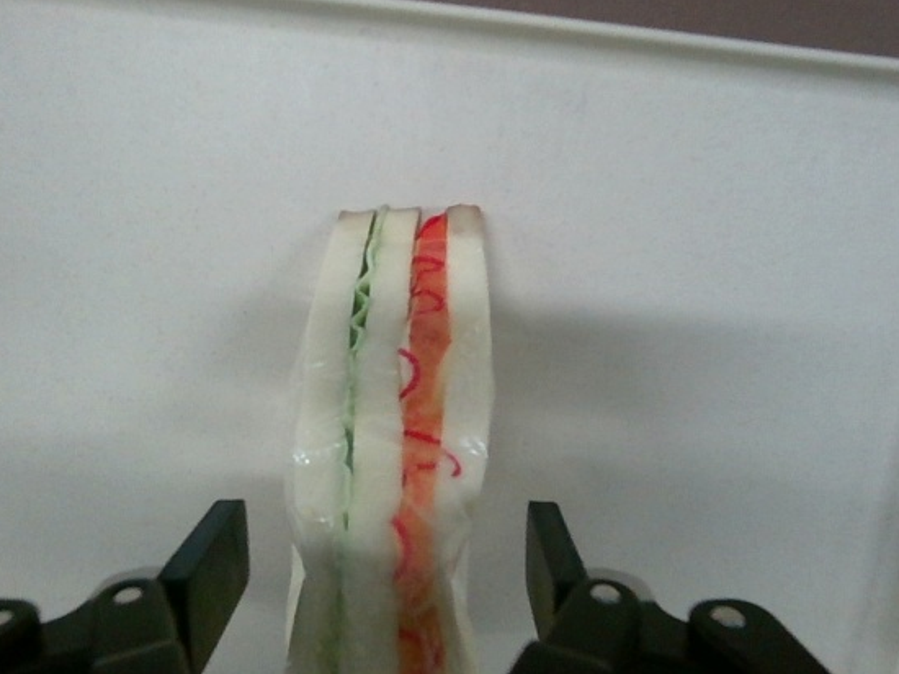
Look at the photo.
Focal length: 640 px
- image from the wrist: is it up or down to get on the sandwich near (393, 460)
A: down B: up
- B
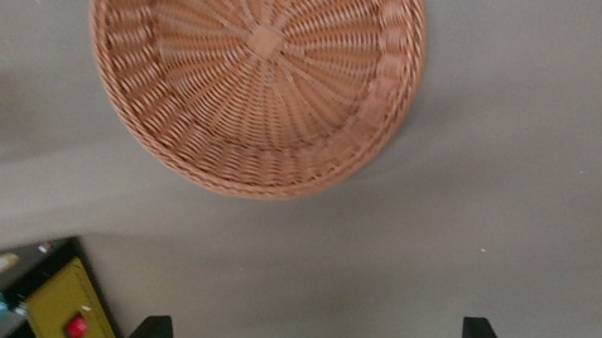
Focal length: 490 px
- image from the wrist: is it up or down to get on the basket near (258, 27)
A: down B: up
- B
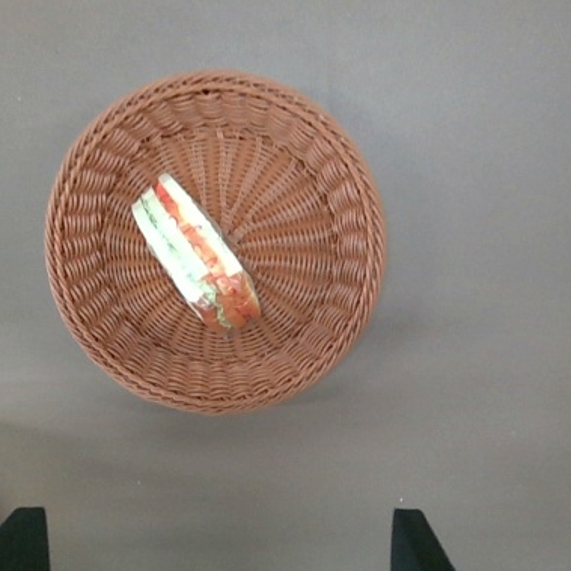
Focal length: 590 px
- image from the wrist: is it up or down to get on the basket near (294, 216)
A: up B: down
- A
